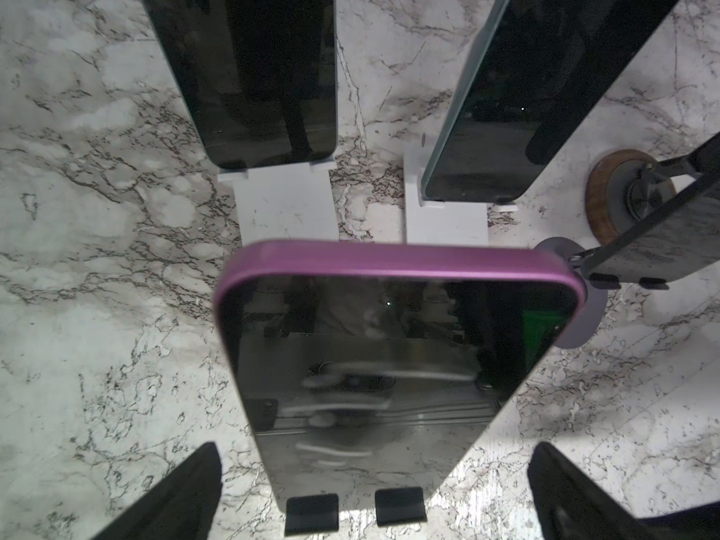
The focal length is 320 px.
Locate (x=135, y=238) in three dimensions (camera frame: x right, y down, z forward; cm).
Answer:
(-14.6, -1.9, 21.2)

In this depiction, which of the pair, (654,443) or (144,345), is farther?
(654,443)

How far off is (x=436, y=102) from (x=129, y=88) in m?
0.218

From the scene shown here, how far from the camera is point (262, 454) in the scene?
3.74 inches

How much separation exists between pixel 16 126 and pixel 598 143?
42.9cm

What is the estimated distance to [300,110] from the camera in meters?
0.161

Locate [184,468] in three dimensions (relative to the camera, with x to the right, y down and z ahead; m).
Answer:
(-0.045, 0.048, 0.081)

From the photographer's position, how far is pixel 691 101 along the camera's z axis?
29.1cm

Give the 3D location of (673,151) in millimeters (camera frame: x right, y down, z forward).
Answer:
(289, -103, 284)

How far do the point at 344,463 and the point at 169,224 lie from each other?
7.32 inches

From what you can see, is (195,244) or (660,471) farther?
(660,471)

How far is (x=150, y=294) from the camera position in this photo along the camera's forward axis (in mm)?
210

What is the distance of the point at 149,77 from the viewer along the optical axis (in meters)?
0.223

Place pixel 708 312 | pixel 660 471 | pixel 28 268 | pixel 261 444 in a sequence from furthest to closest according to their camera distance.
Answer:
pixel 708 312 → pixel 660 471 → pixel 28 268 → pixel 261 444

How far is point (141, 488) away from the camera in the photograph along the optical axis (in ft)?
0.651

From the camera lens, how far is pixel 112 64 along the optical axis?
0.220 meters

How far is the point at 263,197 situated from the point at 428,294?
0.188m

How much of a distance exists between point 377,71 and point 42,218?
24.4 centimetres

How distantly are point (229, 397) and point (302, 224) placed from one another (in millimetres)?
120

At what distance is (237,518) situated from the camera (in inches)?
8.05

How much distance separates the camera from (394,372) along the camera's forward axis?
70mm

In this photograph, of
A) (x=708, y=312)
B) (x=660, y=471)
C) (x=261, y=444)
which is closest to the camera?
(x=261, y=444)

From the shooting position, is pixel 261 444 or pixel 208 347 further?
pixel 208 347
